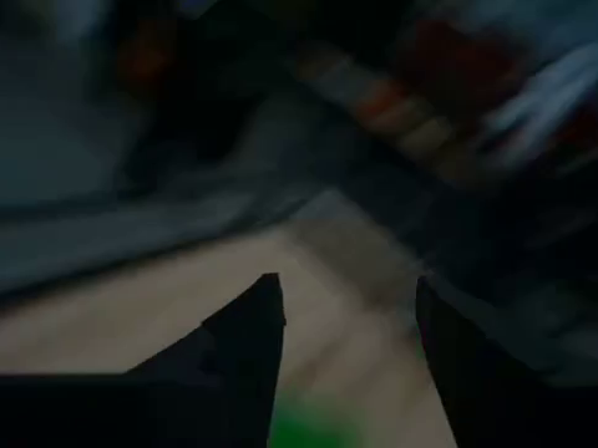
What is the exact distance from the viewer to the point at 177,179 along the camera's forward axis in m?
2.439

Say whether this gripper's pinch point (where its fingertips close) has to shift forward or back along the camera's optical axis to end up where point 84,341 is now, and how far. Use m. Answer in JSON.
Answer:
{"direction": "forward", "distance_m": 0.335}

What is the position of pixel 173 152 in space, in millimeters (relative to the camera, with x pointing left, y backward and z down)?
(784, -2580, -450)

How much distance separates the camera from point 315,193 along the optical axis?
3085mm

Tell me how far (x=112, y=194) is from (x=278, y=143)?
1.748 m

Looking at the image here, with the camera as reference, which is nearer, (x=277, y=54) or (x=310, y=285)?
(x=310, y=285)

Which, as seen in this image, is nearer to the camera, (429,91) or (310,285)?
(310,285)

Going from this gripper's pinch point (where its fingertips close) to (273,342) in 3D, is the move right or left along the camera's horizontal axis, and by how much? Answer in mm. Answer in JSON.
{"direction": "left", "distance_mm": 21}

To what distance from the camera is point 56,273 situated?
482 mm

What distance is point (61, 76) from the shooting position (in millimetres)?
2799

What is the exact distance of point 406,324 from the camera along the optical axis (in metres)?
0.738

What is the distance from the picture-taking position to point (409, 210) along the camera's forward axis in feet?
10.969

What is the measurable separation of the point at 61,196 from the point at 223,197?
2.867ft

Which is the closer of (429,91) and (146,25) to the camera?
(146,25)

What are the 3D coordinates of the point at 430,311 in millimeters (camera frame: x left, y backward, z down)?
(-31, -94, 21)

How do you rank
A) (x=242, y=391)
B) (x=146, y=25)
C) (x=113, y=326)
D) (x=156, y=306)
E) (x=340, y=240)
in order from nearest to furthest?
(x=242, y=391)
(x=113, y=326)
(x=156, y=306)
(x=340, y=240)
(x=146, y=25)

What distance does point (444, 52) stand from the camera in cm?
340.9

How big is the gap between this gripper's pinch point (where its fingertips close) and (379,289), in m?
0.687

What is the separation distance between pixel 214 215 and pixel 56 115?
1103mm

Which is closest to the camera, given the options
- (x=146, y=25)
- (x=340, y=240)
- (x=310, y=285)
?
(x=310, y=285)

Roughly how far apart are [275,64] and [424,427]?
363.4 cm

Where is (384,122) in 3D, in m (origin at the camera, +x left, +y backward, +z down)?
(-0.774, -3.616, -0.916)

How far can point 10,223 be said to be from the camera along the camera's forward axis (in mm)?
1633

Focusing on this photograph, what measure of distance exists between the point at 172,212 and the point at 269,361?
217.4cm

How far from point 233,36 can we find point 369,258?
324.6 cm

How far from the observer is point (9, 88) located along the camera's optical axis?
239.7cm

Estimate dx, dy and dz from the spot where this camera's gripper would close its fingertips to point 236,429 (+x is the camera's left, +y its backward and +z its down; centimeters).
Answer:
(2.6, 4.4, 1.3)
